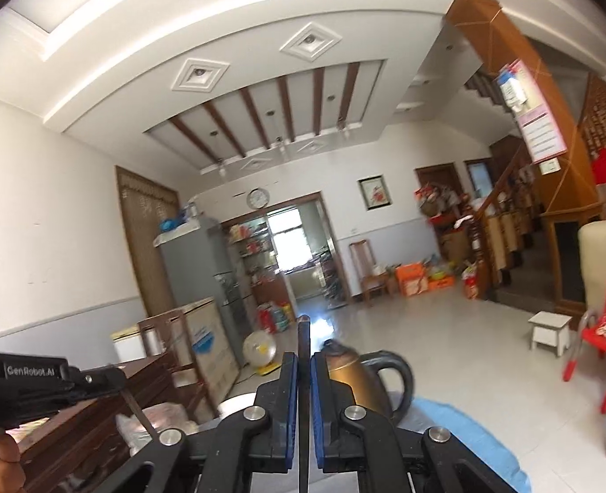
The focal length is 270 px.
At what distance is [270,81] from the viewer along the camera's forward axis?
2427mm

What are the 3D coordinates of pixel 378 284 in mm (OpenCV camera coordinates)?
(1231, 597, 4292)

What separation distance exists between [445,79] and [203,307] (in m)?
4.38

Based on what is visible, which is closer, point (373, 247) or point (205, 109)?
point (205, 109)

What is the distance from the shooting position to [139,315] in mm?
2167

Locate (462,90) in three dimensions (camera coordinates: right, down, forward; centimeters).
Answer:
(265.3, -276.8, 350.2)

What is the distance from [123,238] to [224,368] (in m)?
1.62

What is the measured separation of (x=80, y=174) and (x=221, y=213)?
2977 mm

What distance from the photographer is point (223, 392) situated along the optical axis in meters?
2.00

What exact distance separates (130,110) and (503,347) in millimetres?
3556

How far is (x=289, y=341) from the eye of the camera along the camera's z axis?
3376 mm

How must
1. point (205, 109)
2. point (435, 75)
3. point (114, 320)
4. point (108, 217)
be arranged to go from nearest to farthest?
point (114, 320) < point (108, 217) < point (205, 109) < point (435, 75)

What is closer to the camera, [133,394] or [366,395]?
[366,395]

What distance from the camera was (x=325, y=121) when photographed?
12.159 ft

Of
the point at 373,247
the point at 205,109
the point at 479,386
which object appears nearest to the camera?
the point at 479,386

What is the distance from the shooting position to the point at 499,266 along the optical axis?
8.072 feet

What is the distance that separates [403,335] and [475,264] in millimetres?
1224

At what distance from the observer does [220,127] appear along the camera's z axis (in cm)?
295.2

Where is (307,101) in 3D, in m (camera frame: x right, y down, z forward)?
(0.060, -1.796, 3.040)

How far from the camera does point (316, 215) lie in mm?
4868

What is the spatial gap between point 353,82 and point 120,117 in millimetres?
2473

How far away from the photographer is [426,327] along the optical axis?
2435mm

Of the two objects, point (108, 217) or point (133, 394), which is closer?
point (133, 394)
